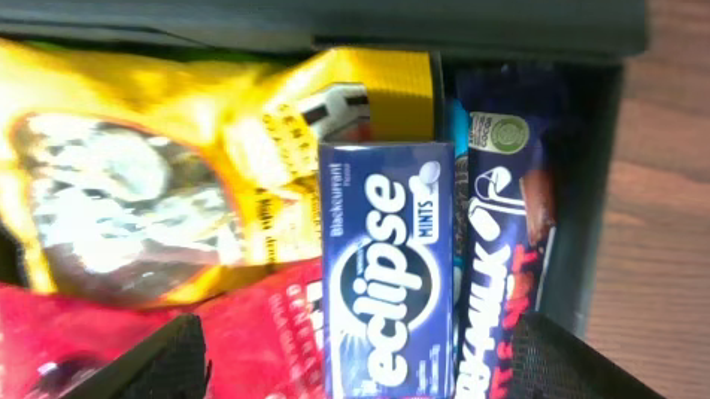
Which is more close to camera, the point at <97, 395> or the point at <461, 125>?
point at <97, 395>
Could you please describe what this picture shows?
A close-up view of a dark container holding a purple box of Eclipse blackcurrant mints, a Dairy Milk chocolate bar in a dark wrapper, and shiny yellow and red packets, with a brown wood-like surface beside it and dark gripper tips at the bottom edge.
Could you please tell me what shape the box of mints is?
Rectangular box
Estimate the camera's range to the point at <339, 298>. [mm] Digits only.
137
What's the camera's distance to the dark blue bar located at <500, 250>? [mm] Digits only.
133
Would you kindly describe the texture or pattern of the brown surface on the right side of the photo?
It has a streaky, wood-like grain.
